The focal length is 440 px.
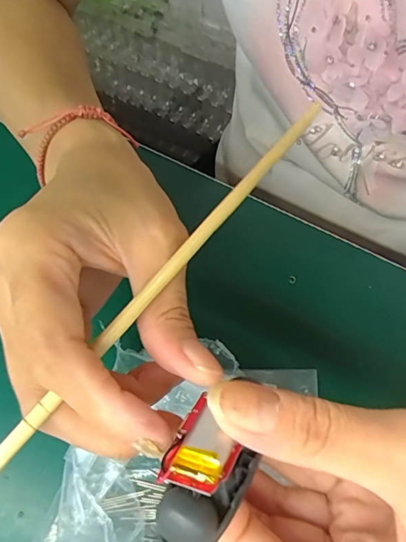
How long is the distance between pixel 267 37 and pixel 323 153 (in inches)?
3.27

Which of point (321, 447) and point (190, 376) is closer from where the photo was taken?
point (321, 447)

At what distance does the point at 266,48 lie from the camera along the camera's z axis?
260 mm

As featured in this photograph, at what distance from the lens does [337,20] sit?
9.29 inches

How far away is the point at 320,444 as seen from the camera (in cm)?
11.4

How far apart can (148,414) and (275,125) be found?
0.32m

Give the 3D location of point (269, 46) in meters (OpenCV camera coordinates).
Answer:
(0.037, -0.120, 0.258)

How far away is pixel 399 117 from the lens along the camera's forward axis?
265mm

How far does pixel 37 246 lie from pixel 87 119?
0.10 meters

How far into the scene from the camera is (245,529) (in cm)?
12.9

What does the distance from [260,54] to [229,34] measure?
2.221 feet

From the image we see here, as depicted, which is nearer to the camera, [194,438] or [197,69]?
[194,438]

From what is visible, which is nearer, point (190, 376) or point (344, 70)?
point (190, 376)

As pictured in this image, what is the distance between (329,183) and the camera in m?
0.37

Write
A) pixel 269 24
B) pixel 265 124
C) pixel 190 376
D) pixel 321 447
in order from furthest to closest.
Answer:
pixel 265 124 → pixel 269 24 → pixel 190 376 → pixel 321 447

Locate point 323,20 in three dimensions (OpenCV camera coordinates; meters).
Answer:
(0.062, -0.125, 0.241)

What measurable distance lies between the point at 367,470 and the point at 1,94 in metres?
0.25

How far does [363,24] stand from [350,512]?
0.23 metres

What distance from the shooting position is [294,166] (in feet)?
1.23

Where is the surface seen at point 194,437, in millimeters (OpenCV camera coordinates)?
(-2, 50, 124)

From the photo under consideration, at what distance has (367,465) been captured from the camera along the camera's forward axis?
11.3cm

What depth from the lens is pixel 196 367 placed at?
5.29 inches

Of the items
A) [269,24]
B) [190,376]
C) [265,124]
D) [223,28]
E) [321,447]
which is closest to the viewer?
[321,447]
